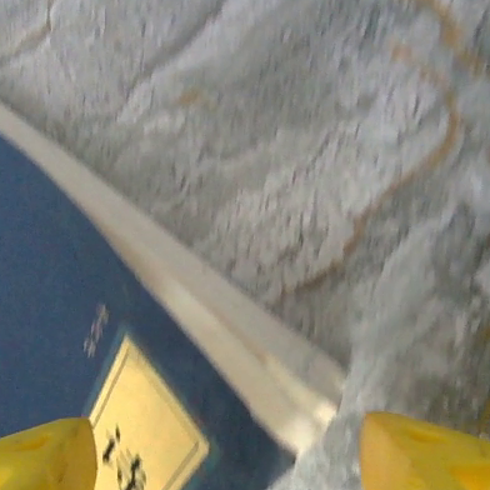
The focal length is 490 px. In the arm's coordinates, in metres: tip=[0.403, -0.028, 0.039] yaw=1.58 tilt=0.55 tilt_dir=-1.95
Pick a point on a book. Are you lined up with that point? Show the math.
Book: pixel (50, 304)
Going straight down, the gripper lands at: (229, 437)
Error right in the image ~ -0.059 m
Error up in the image ~ 0.015 m
Image right, in the arm's axes = (cos(yaw), sin(yaw)) = (cos(1.58), sin(1.58)) = (-0.009, 1.000)
Image up, in the arm's axes = (-sin(yaw), cos(yaw)) = (-1.000, -0.009)
Move = error right * image right + error up * image up = -0.059 * (-0.009, 1.000) + 0.015 * (-1.000, -0.009) = (-0.014, -0.059) m
Goal = tip + move = (0.403, -0.028) + (-0.014, -0.059) = (0.389, -0.087) m
Distance to move = sqrt((-0.014)**2 + (-0.059)**2) = 0.061 m
Lined up (within 0.02 m)? 0.061 >= 0.02, so no
